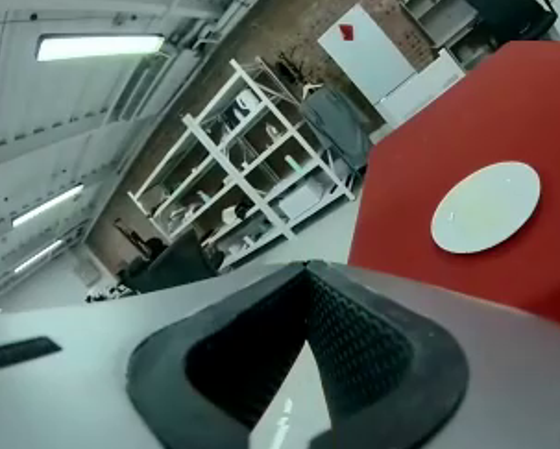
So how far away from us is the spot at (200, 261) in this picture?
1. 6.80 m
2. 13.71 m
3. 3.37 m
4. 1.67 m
4

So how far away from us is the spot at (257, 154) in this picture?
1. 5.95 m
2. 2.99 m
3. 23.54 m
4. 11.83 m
2

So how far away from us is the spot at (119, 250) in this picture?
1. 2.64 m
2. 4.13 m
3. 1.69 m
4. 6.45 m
2

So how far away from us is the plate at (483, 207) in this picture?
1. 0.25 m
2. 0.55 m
1

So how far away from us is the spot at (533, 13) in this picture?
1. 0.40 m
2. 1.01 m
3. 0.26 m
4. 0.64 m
2

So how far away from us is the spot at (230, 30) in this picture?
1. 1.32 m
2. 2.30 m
2

